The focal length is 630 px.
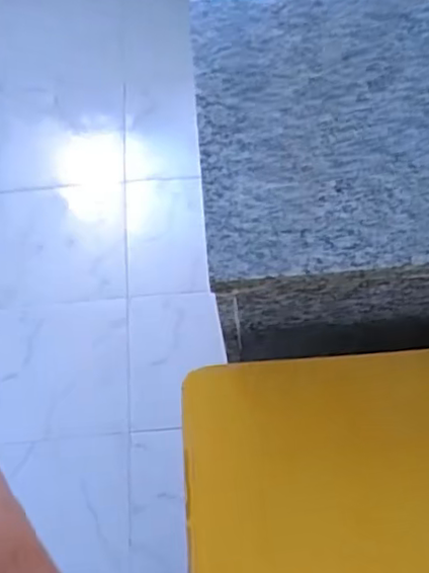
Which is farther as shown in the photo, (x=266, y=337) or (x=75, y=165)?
(x=75, y=165)

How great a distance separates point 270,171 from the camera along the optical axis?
1.450ft

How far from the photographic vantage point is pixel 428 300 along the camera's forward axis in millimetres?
437

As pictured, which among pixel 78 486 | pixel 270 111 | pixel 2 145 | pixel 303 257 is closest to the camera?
pixel 303 257

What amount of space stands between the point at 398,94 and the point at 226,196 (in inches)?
5.85

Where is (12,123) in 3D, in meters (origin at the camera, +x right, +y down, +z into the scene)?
(-0.490, -0.385, 1.722)

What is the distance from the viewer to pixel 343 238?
1.348 ft

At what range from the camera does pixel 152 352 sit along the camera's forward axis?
133.4cm

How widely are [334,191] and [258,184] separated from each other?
0.051m

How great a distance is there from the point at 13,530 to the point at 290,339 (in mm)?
258

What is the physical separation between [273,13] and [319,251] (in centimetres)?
20.2

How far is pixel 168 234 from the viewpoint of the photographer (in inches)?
56.57

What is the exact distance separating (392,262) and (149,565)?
2.908ft

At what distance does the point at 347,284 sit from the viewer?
413 mm

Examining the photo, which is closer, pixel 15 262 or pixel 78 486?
pixel 78 486

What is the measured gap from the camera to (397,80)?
1.548 feet

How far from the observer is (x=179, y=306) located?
1.341 metres

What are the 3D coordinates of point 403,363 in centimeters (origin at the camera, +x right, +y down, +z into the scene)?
(13.3, 5.5, 42.6)

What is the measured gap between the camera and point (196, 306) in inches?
52.45

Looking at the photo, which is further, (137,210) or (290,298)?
(137,210)

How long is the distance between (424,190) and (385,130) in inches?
2.15

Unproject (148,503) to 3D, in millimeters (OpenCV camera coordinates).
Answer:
(-124, 412, 1145)

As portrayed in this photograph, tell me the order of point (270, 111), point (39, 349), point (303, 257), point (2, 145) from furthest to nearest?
point (2, 145)
point (39, 349)
point (270, 111)
point (303, 257)
